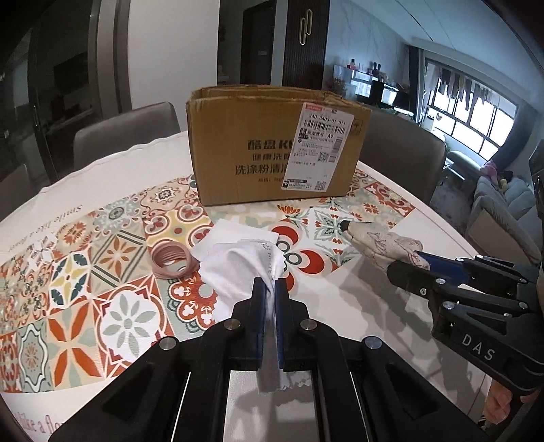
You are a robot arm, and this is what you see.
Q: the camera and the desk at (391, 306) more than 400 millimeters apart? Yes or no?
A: no
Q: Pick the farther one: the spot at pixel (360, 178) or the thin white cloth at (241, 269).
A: spot at pixel (360, 178)
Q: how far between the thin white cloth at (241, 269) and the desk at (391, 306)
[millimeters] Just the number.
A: 170
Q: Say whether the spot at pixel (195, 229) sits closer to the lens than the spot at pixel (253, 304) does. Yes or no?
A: no
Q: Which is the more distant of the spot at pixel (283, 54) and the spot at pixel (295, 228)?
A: spot at pixel (283, 54)
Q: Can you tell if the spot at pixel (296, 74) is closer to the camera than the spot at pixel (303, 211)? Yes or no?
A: no
